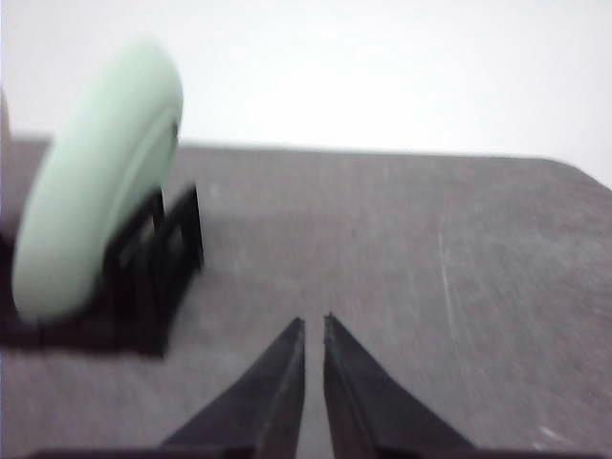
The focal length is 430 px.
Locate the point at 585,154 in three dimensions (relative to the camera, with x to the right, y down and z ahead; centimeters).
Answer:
(46.6, -12.7, 74.7)

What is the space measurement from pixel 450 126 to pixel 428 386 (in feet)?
1.784

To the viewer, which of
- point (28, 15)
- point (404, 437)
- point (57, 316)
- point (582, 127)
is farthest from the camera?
point (582, 127)

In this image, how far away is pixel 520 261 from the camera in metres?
0.439

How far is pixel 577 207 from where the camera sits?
1.861ft

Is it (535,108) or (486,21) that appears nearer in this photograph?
(486,21)

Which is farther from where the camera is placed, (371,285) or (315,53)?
(315,53)

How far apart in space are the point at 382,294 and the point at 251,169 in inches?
13.09

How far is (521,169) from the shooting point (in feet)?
2.273

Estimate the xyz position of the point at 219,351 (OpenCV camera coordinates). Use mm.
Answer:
(-68, 88, 311)

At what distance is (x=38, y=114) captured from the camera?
0.715 metres

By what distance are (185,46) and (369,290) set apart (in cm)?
51.0

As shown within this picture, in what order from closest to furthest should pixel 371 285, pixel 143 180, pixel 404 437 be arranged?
pixel 404 437, pixel 143 180, pixel 371 285

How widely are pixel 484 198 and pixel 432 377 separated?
0.349 meters

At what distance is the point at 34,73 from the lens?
2.259ft

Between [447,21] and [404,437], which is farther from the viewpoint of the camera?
[447,21]

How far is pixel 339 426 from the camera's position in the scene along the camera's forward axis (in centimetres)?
9.3

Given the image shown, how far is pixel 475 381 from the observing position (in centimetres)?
29.5

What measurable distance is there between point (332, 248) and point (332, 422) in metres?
0.348

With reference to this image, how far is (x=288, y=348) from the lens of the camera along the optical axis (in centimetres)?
10.3

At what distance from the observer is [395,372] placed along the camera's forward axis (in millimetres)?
300

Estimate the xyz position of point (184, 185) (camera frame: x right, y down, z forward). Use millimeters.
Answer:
(-174, -58, 577)

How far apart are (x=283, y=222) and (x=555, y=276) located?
0.283 meters
